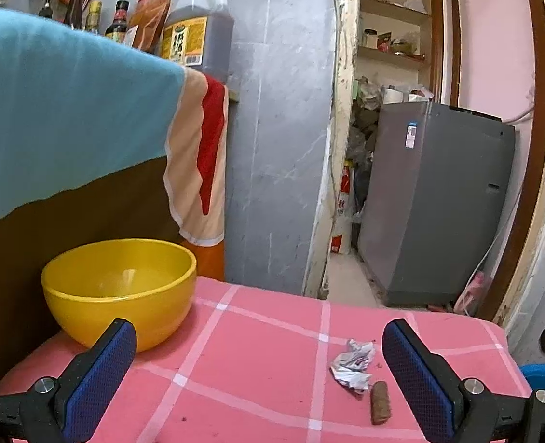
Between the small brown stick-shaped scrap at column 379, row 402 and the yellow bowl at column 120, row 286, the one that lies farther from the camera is the yellow bowl.
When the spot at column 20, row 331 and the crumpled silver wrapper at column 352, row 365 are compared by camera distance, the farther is the crumpled silver wrapper at column 352, row 365.
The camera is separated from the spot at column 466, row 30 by 119.7 centimetres.
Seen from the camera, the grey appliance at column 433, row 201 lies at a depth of 98.7 centimetres.
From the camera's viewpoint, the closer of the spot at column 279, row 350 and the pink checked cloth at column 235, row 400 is the pink checked cloth at column 235, row 400.
